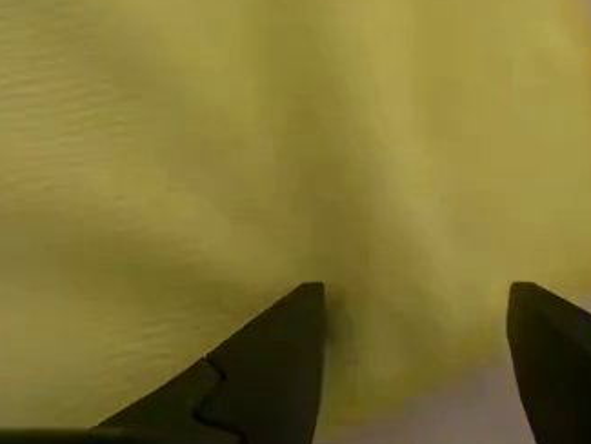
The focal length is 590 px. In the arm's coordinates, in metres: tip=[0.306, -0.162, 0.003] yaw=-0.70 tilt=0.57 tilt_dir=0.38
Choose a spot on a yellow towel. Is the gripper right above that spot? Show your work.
Yellow towel: at (182, 91)
Where the gripper would land: (407, 301)
Error right in the image ≈ -0.045 m
Error up in the image ≈ 0.039 m
Image right, in the arm's axes = (cos(yaw), sin(yaw)) = (cos(-0.70), sin(-0.70)) = (0.765, -0.644)
Image up, in the arm's axes = (-sin(yaw), cos(yaw)) = (0.644, 0.765)
Move = error right × image right + error up × image up = -0.045 × (0.765, -0.644) + 0.039 × (0.644, 0.765) = (-0.009, 0.059) m
Target = tip + move = (0.306, -0.162) + (-0.009, 0.059) = (0.297, -0.103) m
Length of the move = √((-0.009)² + 0.059²) = 0.060 m
Lined up (within 0.02 m)? 0.060 ≥ 0.02, so no
